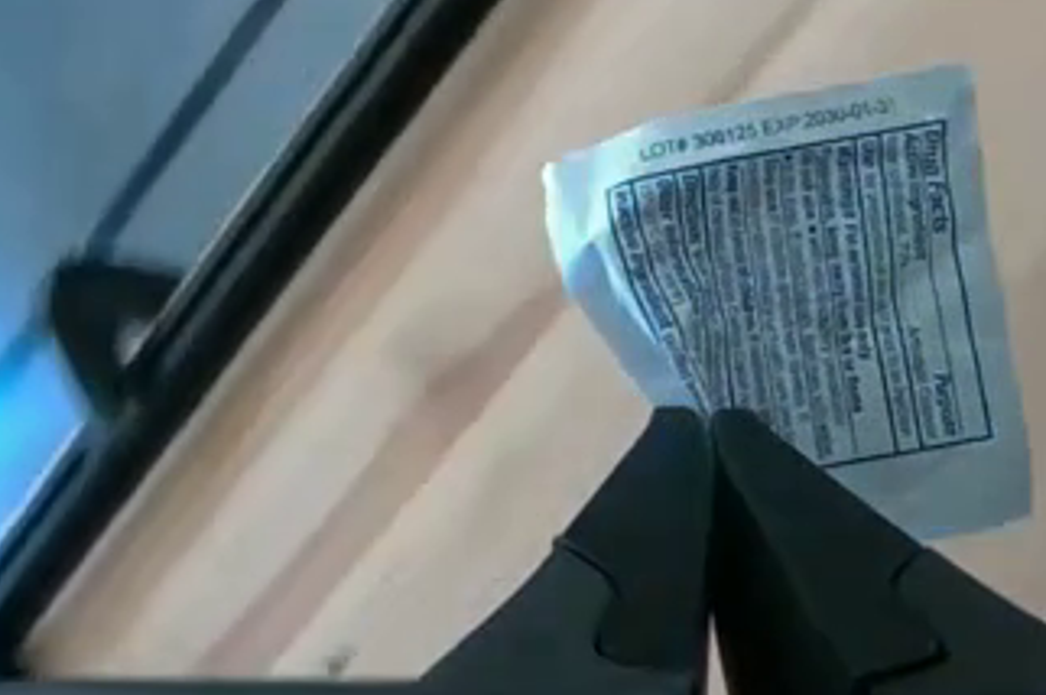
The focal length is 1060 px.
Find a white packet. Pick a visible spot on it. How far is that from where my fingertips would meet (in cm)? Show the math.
Where the fingertips would meet: pixel (718, 474), depth ≈ 11.0 cm
White packet: pixel (768, 225), depth ≈ 11.2 cm
Ahead = object depth - fingertip depth = 11.2 - 11.0 = 0.2 cm
Right of the fingertips ≈ 0.6 cm
Down from the fingertips ≈ -2.6 cm
Straight-line distance = √(ahead² + right² + down²) = √(0.2² + 0.6² + (-2.6)²) = 2.7 cm
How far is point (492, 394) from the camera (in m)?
0.309
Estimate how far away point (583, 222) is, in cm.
11.3
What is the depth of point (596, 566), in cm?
7.1
